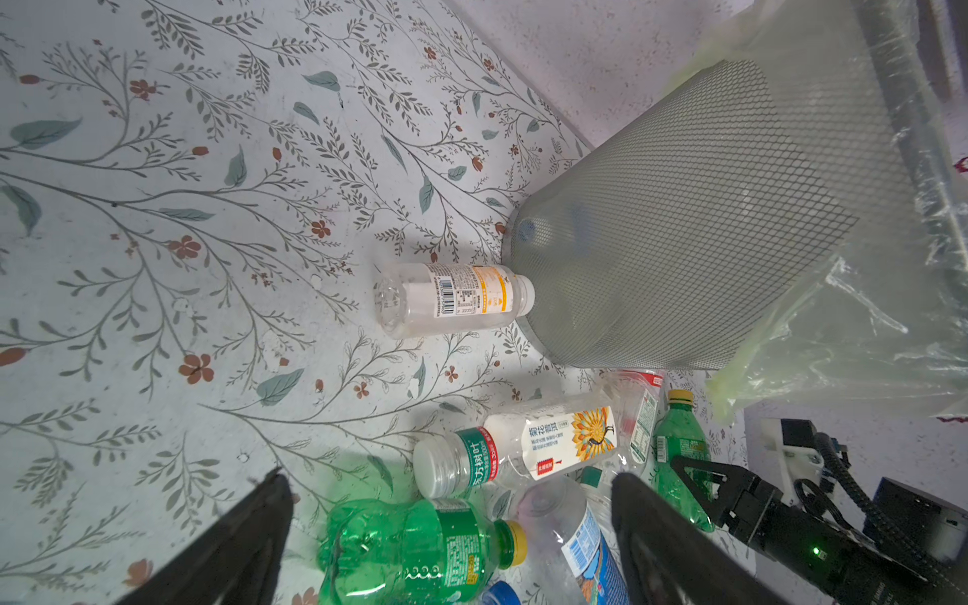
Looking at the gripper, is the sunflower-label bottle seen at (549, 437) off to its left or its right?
right
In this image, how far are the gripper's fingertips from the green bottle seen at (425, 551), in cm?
16.3 cm
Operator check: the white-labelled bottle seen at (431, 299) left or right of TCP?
left
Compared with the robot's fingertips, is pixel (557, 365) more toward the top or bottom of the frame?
top
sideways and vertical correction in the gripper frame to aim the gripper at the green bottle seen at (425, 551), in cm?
left: 1.8 cm, down: 14.7 cm
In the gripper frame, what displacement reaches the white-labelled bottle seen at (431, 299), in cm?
left: 1.6 cm, down: 2.7 cm, forward: 17.0 cm
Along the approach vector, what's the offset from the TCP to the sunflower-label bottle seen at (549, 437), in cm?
14.7 cm
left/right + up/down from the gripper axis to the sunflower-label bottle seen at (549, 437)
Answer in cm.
right: 8.3 cm, down: 14.0 cm
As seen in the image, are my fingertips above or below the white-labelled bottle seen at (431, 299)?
below
